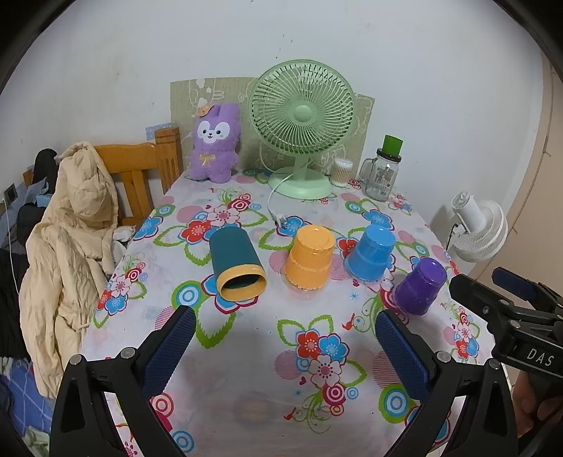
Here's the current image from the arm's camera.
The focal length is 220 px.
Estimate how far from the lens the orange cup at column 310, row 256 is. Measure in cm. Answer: 28
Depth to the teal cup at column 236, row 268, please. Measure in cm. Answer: 26
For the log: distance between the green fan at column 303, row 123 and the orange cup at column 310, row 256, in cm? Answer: 26
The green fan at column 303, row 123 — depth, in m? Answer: 0.37
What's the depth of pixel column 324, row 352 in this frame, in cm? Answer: 25
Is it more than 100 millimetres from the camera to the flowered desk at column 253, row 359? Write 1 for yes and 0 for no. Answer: 1
